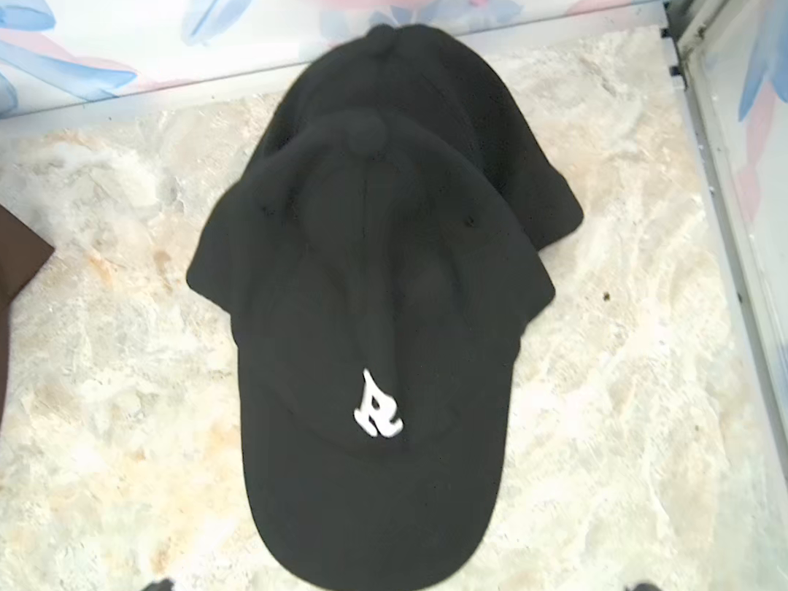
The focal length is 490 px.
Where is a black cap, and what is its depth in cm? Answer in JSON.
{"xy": [368, 263], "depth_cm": 19.4}
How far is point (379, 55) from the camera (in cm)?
23.2
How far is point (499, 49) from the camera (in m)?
0.366
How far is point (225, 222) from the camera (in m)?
0.246
